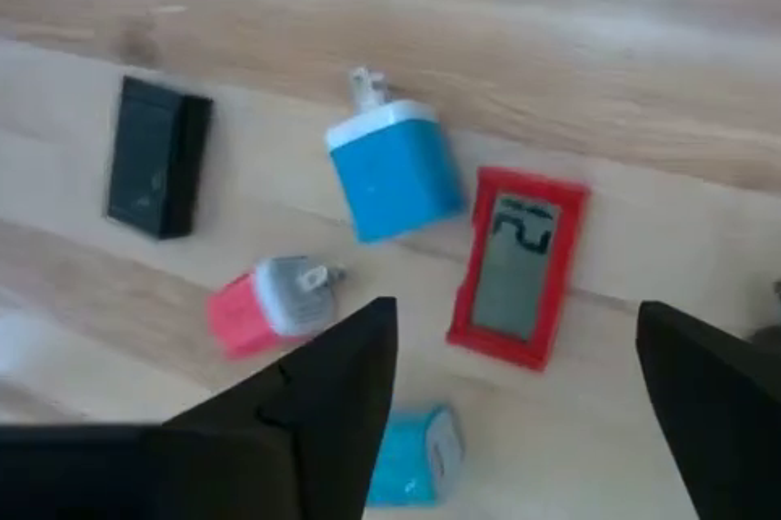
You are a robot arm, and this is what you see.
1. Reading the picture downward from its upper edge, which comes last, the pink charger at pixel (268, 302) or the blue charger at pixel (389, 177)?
the pink charger
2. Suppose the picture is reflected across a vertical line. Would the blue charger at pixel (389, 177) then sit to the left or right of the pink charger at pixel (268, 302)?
left
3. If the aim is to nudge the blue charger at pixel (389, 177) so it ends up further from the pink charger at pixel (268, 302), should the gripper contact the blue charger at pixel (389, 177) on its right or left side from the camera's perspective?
left
